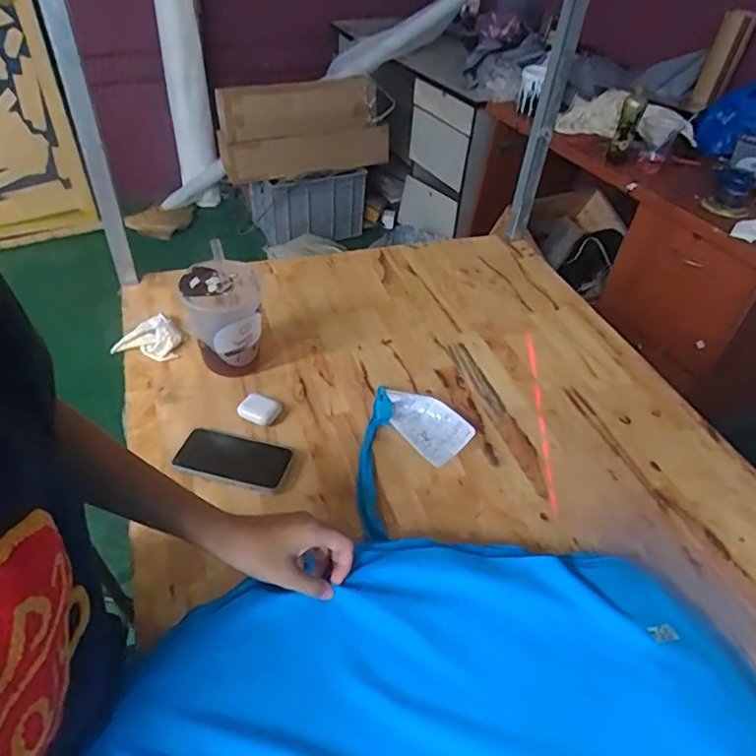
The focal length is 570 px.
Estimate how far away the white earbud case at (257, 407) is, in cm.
78.3
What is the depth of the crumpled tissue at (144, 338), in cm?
86.4
